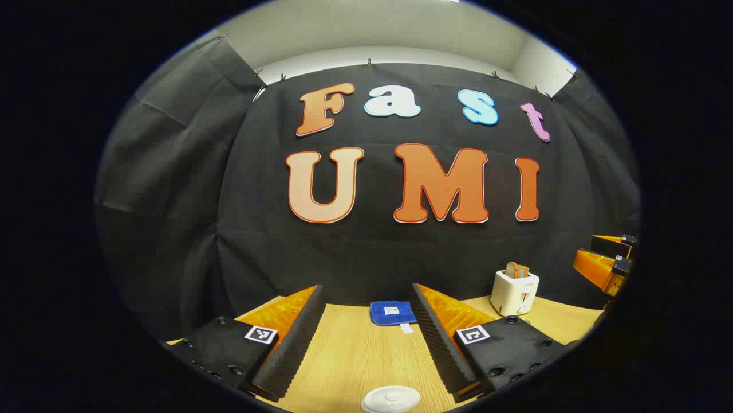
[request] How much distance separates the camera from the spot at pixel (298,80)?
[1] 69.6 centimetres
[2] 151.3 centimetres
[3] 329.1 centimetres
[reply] [1]
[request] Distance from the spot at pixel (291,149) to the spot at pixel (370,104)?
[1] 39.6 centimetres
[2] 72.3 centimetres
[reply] [1]
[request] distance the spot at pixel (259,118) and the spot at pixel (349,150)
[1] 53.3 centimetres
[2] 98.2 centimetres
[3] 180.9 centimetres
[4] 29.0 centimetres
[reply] [1]
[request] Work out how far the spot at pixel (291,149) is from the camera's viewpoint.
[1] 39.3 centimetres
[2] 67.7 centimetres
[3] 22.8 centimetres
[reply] [2]
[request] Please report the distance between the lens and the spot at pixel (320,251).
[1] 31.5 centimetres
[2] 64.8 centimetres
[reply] [2]
